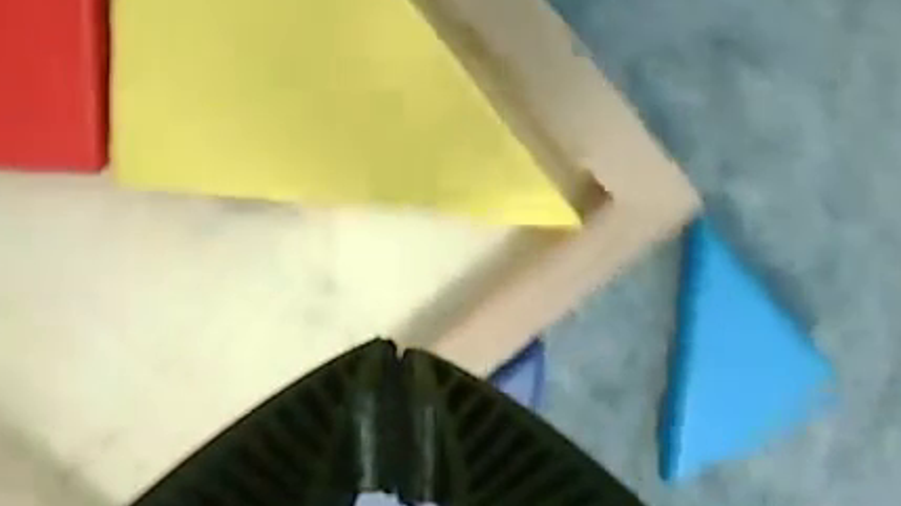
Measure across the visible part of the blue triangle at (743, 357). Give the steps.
Physical span: about 2.5 cm
Endpoints: (674, 348), (828, 368)
Apparent span = sqrt((828 - 674)^2 + (368 - 348)^2) = 155 px
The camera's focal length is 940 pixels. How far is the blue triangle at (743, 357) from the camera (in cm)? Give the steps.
Distance = focal length * physical span / apparent span = 940 * 2.5 / 155 = 15.2 cm
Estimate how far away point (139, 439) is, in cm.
15.9
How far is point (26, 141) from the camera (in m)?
0.134
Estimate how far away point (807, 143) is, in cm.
15.0
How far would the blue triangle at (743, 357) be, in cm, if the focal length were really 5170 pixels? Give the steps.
Distance = focal length * physical span / apparent span = 5170 * 2.5 / 155 = 83.4 cm
